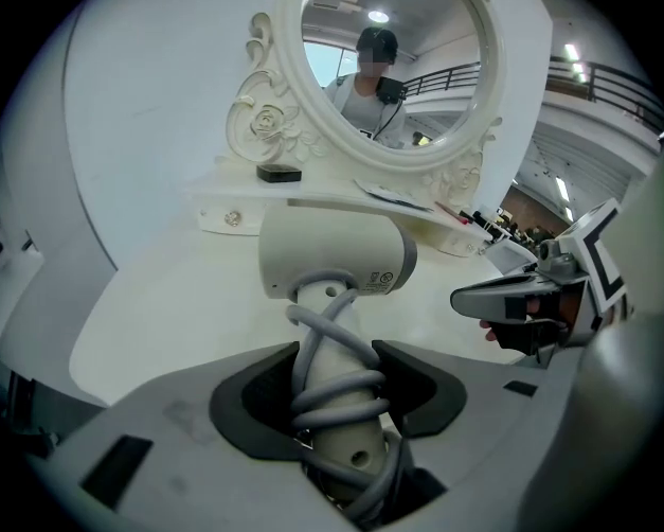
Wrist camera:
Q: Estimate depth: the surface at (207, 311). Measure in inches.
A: 6.2in
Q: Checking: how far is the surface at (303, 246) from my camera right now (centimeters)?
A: 10.1cm
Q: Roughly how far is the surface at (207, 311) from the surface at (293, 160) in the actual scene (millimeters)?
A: 308mm
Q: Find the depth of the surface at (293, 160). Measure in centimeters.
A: 29.0cm
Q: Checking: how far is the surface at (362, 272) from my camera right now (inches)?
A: 4.5in
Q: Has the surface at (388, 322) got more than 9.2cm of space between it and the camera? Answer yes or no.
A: yes
